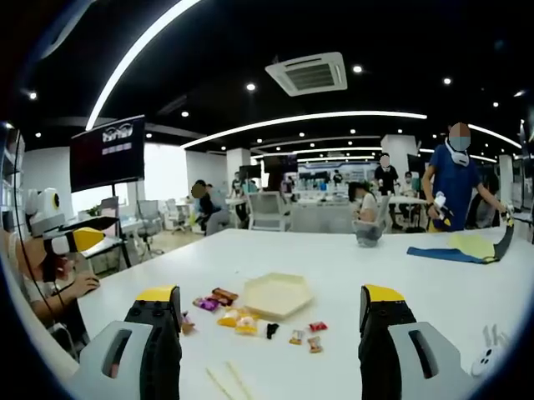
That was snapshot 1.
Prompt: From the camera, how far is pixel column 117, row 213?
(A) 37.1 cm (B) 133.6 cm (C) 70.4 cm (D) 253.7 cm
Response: C

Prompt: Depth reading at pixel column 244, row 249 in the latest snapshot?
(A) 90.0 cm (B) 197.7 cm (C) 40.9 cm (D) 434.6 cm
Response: A

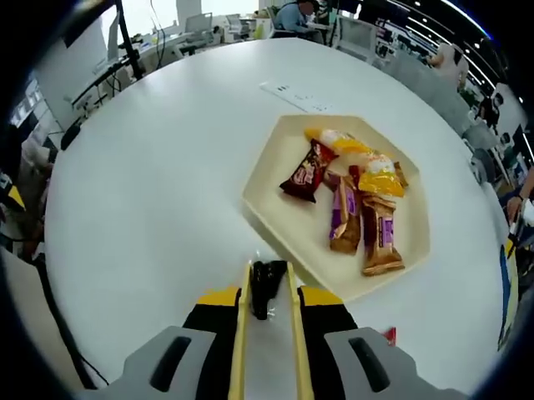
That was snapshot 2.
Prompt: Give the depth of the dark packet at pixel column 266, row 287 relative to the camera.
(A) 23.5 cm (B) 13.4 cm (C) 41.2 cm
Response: B

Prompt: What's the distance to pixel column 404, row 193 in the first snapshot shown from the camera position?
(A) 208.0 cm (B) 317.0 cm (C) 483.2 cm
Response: B

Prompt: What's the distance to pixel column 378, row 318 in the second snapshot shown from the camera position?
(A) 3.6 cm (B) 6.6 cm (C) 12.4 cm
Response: C

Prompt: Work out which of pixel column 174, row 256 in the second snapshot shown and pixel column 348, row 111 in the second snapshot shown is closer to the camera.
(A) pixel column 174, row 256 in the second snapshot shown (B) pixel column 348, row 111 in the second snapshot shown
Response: A

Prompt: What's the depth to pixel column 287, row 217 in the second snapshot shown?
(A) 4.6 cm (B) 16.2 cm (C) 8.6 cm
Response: B

